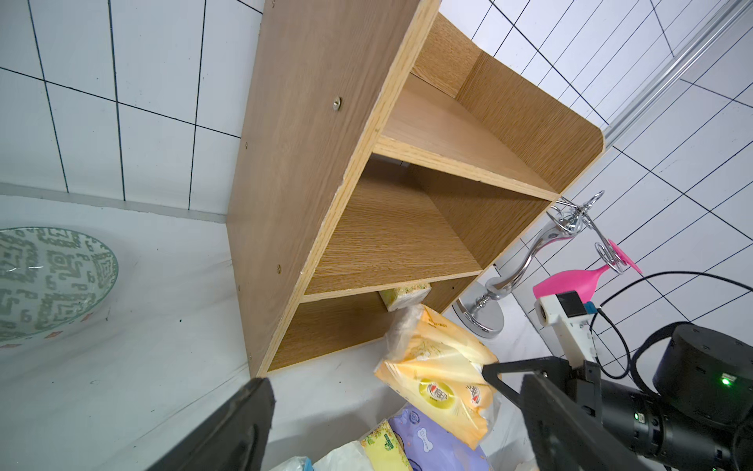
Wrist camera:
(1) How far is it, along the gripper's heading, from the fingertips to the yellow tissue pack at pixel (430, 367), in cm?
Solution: About 12.1 cm along the axis.
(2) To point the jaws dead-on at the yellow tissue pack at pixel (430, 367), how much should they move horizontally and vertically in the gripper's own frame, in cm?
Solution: You'd move 4.2 cm to the right and 14.4 cm down.
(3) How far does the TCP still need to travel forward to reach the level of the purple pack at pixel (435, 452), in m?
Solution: 0.109 m more.
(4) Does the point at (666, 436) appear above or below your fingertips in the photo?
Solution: The point at (666, 436) appears below the fingertips in the photo.
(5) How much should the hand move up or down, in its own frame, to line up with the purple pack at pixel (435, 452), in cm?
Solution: The TCP, moving up or down in the tool frame to center on the purple pack at pixel (435, 452), needs to go 26.7 cm down.
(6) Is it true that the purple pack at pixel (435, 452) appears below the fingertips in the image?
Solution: Yes.
